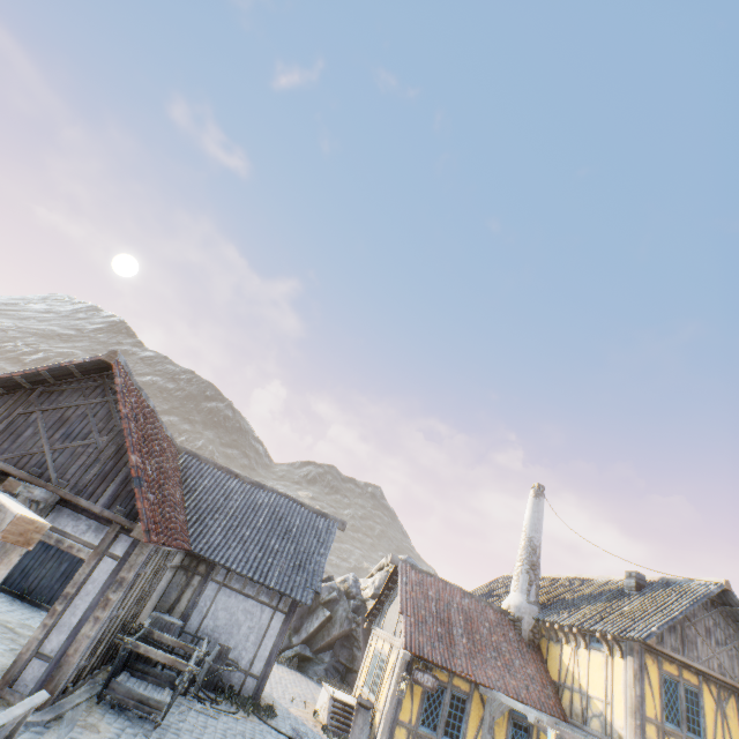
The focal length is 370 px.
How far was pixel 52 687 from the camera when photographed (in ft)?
21.6

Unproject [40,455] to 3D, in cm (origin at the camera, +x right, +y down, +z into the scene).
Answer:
(-701, 184, 789)

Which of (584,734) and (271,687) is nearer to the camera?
(584,734)

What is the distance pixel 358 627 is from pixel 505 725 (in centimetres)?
924

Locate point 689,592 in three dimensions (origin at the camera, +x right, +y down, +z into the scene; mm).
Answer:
(11585, 8078, 13359)

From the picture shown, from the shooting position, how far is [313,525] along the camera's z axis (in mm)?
14844

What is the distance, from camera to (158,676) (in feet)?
30.5

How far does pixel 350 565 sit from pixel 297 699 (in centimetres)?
6790

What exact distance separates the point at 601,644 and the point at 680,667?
2.26 metres

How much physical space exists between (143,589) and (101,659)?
57.5 inches

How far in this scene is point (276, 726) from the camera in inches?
412

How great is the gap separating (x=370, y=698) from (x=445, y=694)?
9.46 ft

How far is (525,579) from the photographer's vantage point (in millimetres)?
17156

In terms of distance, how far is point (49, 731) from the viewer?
6082mm

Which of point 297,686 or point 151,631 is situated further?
point 297,686

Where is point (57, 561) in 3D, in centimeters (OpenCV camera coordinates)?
(-990, 609, 1171)

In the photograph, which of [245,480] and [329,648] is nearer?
[245,480]

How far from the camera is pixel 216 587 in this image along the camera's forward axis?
1223cm

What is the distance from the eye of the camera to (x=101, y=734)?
6.60 m

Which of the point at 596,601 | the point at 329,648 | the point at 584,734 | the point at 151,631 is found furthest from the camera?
the point at 329,648

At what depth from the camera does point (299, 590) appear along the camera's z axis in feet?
40.0

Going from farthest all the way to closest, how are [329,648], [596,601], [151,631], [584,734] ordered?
1. [329,648]
2. [596,601]
3. [584,734]
4. [151,631]

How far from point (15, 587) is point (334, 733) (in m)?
10.9
